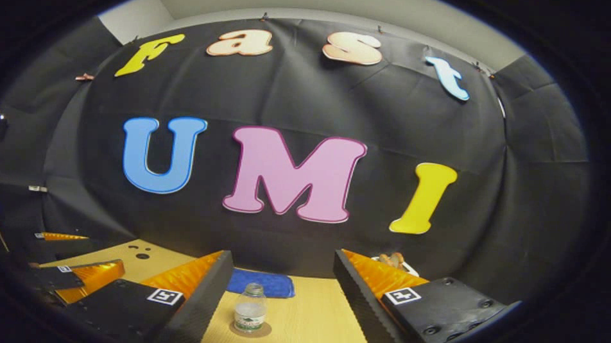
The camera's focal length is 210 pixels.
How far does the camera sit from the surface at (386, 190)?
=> Close to 67.8 cm.
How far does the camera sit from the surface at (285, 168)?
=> Close to 64.1 cm.
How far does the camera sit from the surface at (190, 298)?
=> Close to 6.7 cm.
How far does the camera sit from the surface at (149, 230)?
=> Close to 61.0 cm.
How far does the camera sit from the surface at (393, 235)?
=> Close to 69.0 cm.
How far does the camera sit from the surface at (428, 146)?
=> Close to 68.7 cm.
